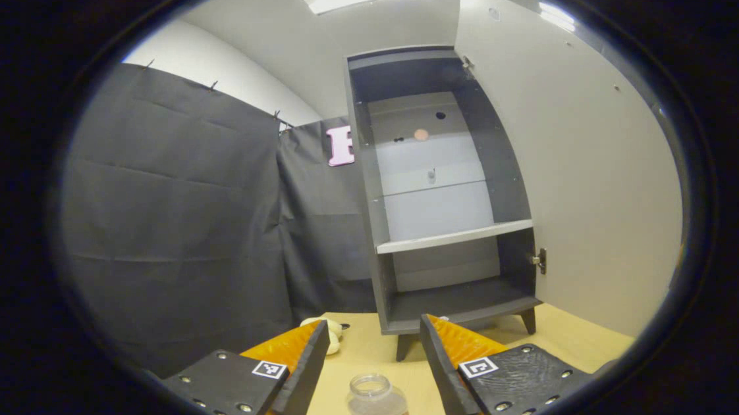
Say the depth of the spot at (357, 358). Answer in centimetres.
Roughly 47.1 centimetres from the viewpoint.
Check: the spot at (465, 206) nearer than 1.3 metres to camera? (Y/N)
Y
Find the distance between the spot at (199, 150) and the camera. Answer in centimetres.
Estimated at 76.7 centimetres.
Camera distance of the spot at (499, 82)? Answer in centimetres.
About 33.6 centimetres.
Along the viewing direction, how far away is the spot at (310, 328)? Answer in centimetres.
The depth is 12.6 centimetres.
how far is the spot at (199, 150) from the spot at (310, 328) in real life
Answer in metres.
Looks like 1.121 metres.
